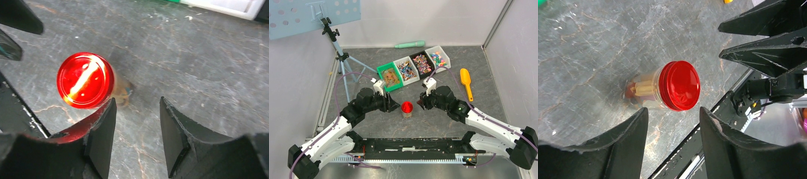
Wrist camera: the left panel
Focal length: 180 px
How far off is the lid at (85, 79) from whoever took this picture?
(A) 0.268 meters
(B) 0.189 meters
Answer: B
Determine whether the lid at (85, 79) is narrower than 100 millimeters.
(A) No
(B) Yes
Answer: B
